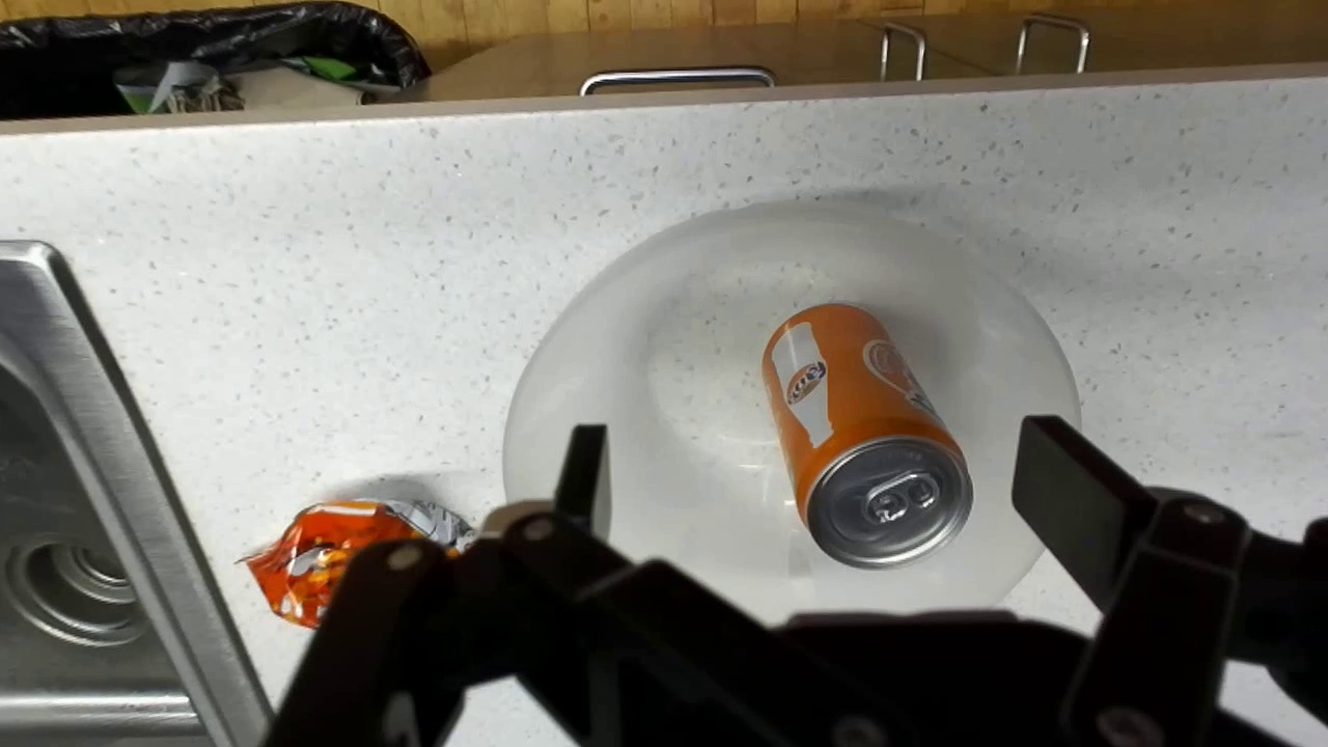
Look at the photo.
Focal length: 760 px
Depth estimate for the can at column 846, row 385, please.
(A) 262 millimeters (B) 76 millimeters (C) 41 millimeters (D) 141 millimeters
(A)
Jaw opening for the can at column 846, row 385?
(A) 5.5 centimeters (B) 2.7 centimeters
(A)
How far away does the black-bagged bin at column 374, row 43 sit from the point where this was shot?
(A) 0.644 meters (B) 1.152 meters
(A)
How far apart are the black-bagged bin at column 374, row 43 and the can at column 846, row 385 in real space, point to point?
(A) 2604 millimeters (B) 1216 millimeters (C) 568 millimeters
(C)
